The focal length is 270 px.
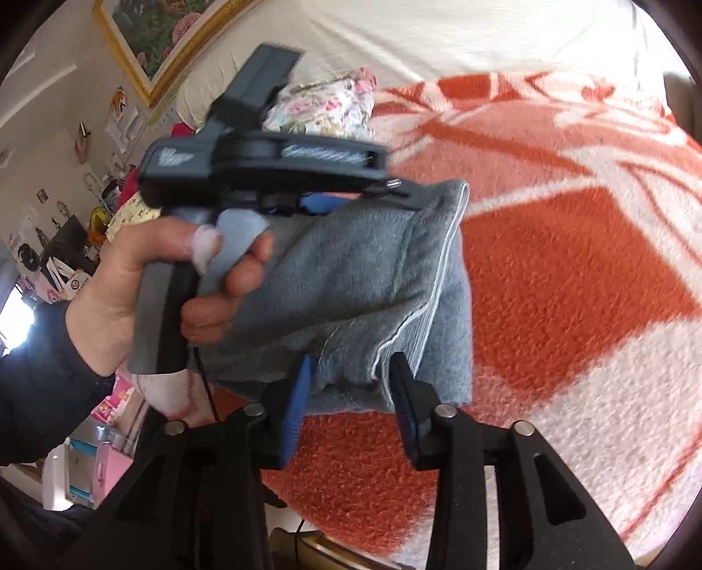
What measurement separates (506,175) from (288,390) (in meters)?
0.300

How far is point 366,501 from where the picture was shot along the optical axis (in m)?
0.130

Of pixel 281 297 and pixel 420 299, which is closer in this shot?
pixel 420 299

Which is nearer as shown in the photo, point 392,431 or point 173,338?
point 173,338

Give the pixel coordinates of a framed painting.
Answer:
(162, 40)

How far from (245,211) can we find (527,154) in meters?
0.321

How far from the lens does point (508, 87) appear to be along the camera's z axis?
371mm

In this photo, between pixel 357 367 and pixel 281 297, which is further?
pixel 281 297

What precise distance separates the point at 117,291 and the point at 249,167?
0.306 feet

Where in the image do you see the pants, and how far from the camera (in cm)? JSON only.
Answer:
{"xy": [377, 280], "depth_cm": 15.5}

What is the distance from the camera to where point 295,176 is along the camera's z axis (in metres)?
0.116

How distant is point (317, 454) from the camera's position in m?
0.167

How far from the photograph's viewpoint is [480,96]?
41.5 cm

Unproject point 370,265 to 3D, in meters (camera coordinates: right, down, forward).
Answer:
(0.014, -0.014, 0.160)

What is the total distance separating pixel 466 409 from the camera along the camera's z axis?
0.446 ft

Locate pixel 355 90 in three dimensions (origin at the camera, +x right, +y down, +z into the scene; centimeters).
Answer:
(1.8, -45.6, 49.7)

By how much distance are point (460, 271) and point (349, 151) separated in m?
0.100

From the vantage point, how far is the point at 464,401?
13.1cm

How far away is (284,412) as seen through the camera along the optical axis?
0.261 ft
